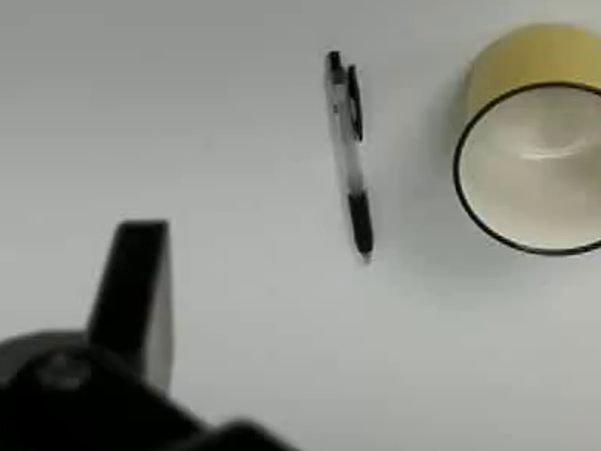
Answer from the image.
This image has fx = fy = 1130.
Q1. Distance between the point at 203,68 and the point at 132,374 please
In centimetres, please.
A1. 53 cm

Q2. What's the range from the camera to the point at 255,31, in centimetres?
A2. 62 cm

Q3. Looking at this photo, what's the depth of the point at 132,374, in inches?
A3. 5 in

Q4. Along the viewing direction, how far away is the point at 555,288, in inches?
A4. 27 in

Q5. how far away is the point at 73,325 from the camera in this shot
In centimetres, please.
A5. 77 cm

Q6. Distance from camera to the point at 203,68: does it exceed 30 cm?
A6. yes

